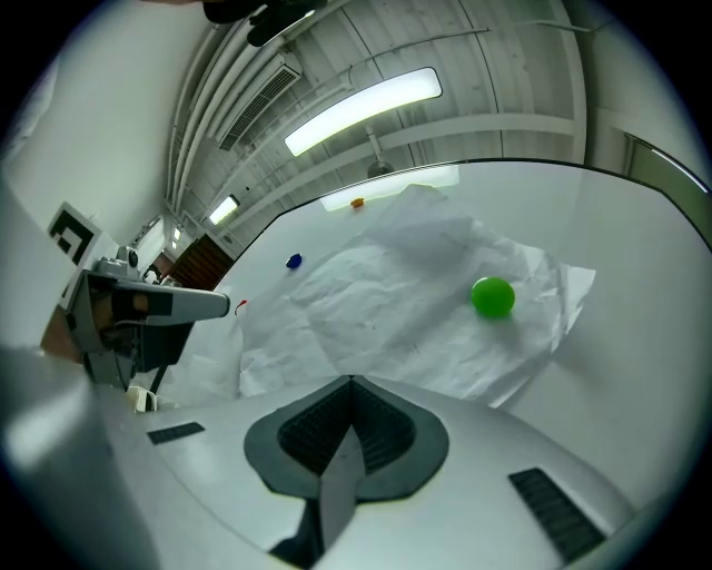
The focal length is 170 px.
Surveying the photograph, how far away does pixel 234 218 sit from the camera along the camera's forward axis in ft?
8.40

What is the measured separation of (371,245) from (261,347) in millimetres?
170

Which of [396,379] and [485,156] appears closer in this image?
[396,379]

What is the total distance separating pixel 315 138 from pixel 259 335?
1.46 meters

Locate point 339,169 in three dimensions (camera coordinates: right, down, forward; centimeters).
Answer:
(-13.8, -111.9, 140.9)

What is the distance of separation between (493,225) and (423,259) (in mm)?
88

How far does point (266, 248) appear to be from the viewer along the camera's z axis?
1.286 ft

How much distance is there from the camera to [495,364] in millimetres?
76

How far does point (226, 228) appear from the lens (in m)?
2.88

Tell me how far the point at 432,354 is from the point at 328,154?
1.78 metres

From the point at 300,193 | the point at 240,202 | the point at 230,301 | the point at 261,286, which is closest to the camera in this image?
the point at 261,286

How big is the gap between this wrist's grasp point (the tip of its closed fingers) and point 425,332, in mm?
60

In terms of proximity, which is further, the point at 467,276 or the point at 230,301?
the point at 230,301

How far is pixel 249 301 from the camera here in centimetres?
24.8

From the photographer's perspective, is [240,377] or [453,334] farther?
[240,377]

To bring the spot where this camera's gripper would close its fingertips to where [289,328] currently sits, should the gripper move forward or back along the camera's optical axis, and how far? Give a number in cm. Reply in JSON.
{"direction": "forward", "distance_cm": 6.0}

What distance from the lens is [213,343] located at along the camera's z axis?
22.7cm

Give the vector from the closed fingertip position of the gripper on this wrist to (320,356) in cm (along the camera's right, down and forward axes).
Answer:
(-2.0, 0.4, 2.5)

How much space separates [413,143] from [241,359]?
5.403 ft

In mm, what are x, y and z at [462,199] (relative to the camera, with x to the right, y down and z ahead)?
(142, -116, 186)

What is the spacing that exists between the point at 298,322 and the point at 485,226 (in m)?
0.22

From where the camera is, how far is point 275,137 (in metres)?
1.28

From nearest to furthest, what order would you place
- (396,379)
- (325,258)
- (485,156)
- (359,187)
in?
1. (396,379)
2. (325,258)
3. (359,187)
4. (485,156)

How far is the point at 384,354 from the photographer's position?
112mm

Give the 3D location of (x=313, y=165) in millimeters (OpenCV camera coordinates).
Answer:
(-410, -1217, 1440)

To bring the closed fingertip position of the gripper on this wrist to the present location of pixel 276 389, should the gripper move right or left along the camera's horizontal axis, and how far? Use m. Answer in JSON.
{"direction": "left", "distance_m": 0.065}

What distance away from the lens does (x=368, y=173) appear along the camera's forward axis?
1.07 meters
